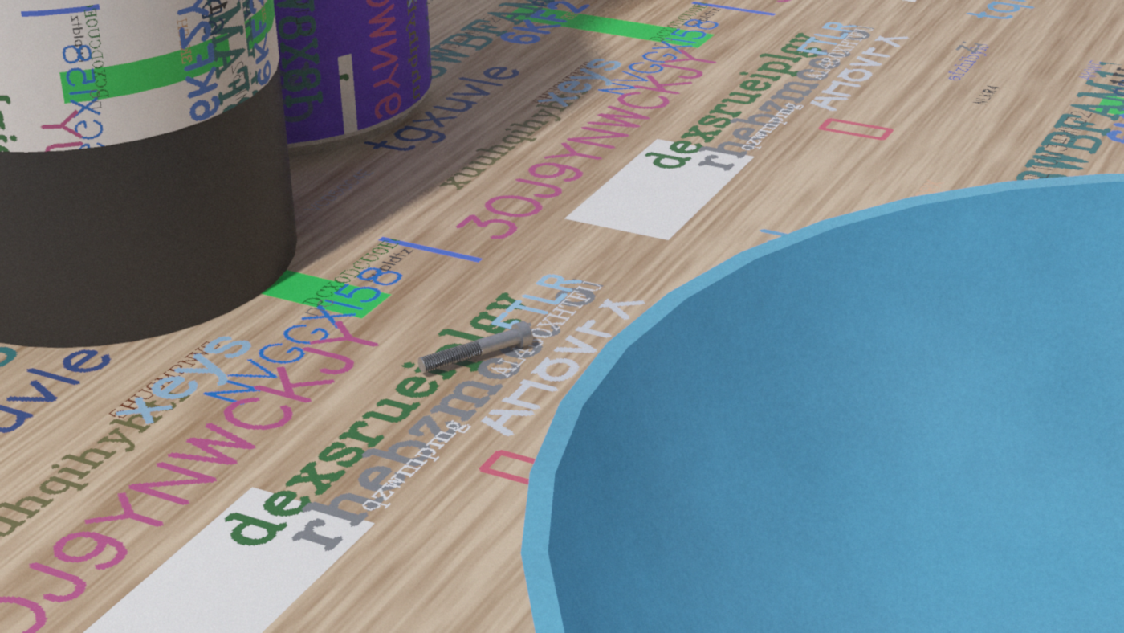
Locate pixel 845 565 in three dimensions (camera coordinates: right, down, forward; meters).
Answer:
(0.040, 0.035, 0.267)

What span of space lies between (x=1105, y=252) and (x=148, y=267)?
0.561ft

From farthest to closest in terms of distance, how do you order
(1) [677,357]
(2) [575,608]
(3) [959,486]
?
(3) [959,486] > (1) [677,357] > (2) [575,608]

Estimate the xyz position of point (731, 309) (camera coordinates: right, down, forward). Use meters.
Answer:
(0.024, -0.001, 0.268)

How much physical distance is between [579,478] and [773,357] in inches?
2.05

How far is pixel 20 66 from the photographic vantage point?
33.0 cm

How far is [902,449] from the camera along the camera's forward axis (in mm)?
280

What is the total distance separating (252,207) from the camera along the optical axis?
1.199ft

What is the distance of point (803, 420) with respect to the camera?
0.897ft

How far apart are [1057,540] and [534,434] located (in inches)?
3.59

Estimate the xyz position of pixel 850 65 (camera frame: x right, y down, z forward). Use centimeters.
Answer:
(7.1, -6.2, 47.2)

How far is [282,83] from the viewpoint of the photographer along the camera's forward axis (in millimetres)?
419

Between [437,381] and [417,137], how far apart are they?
4.35 inches

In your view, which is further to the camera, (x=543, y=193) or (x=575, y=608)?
(x=543, y=193)

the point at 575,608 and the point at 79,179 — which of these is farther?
the point at 79,179

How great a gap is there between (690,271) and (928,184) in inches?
2.58

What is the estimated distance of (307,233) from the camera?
1.303 ft

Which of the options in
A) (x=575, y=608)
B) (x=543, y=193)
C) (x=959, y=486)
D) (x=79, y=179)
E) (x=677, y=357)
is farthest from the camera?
(x=543, y=193)

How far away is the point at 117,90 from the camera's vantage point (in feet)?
1.101

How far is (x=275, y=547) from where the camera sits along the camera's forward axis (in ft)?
0.982

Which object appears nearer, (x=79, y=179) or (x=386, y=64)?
(x=79, y=179)

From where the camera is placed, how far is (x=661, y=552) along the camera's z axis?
244 millimetres

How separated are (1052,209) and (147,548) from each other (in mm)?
150
